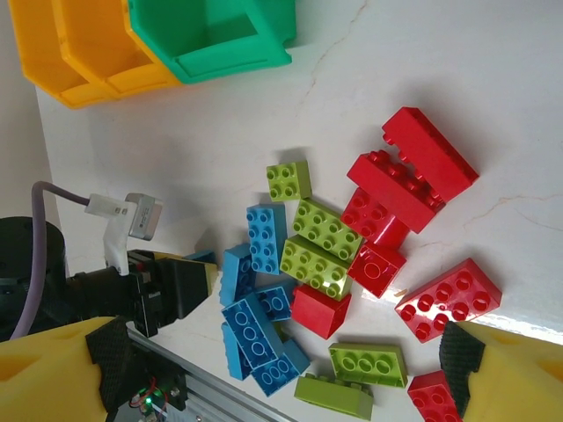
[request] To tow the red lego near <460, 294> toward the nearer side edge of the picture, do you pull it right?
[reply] yes
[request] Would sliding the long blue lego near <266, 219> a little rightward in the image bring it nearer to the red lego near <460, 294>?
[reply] yes
